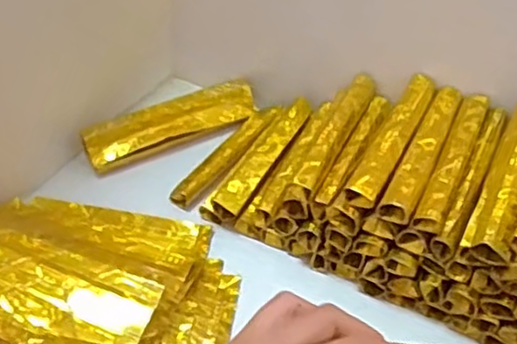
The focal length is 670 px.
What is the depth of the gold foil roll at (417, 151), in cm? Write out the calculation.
Edges: (455, 90), (388, 222)
Actual span ~ 9.9 cm
Span in the image = sqrt((455 - 388)**2 + (222 - 90)**2) = 148 px
Depth = focal length * actual span / span in the image = 670 * 9.9 / 148 = 44.8 cm
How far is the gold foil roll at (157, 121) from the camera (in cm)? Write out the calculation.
Edges: (85, 155), (252, 92)
Actual span ~ 15.0 cm
Span in the image = sqrt((252 - 85)**2 + (155 - 92)**2) = 178 px
Depth = focal length * actual span / span in the image = 670 * 15.0 / 178 = 56.5 cm
